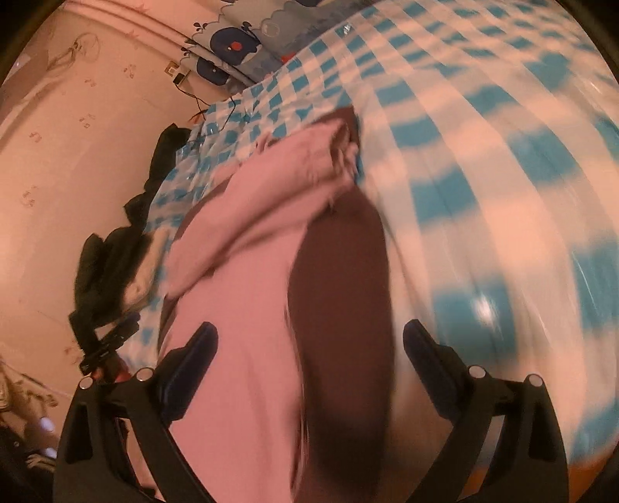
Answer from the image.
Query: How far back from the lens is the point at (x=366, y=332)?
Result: roughly 6.8 in
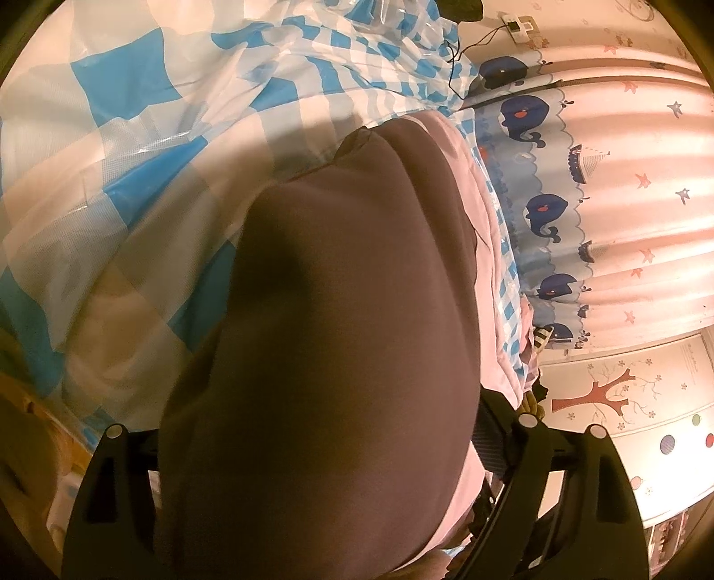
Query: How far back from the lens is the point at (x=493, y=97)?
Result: roughly 29.6 in
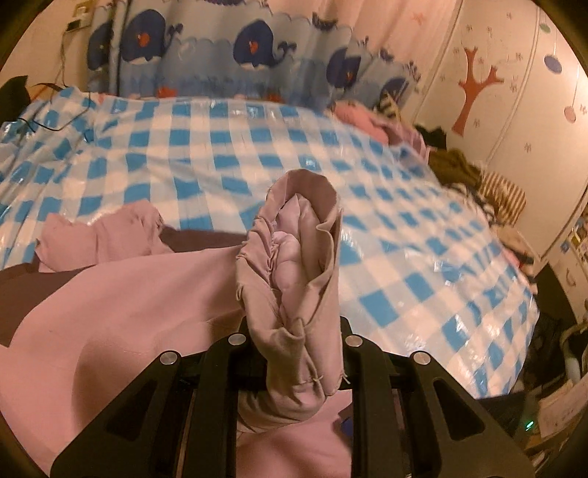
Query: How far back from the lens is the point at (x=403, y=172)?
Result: roughly 31.3 in
